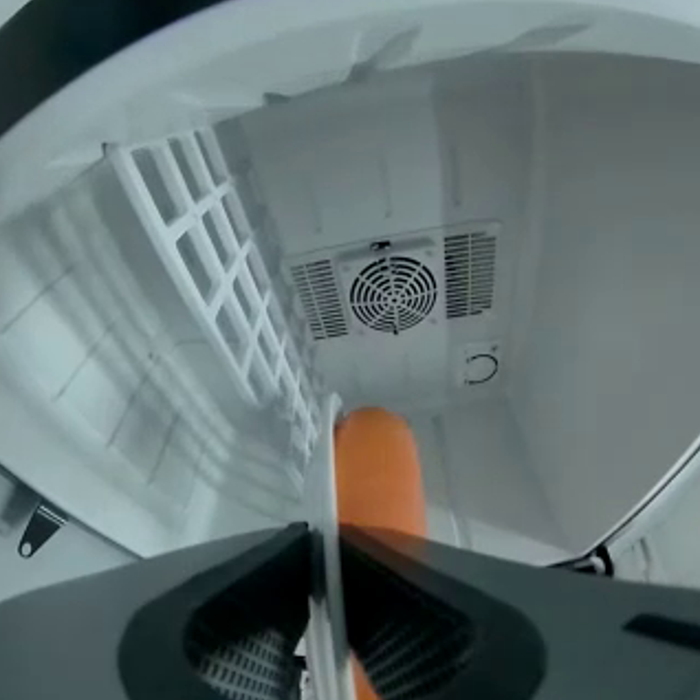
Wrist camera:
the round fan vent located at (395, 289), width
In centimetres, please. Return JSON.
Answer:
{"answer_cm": 7.9}
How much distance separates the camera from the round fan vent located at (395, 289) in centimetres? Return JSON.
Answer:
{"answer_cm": 29.7}
